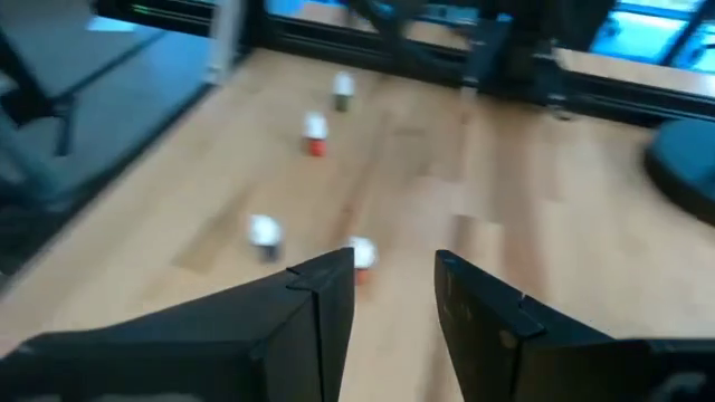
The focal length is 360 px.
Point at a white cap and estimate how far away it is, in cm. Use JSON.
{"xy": [264, 228], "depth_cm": 27.2}
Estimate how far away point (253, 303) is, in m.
0.061
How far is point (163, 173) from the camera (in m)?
0.353
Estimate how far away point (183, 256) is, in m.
0.295
